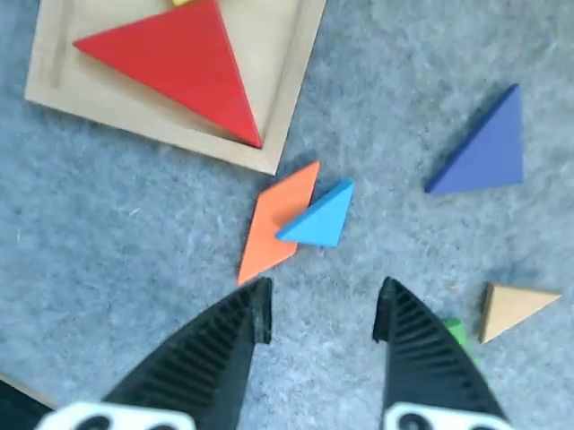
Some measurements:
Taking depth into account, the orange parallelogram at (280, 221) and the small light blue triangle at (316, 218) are 0.8 in apart.
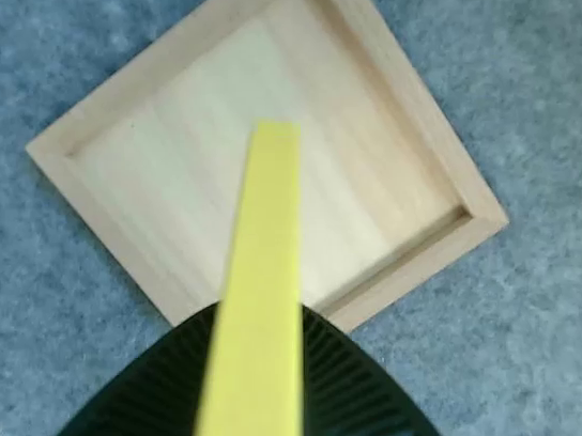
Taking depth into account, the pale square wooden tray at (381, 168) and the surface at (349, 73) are 1.4 in apart.
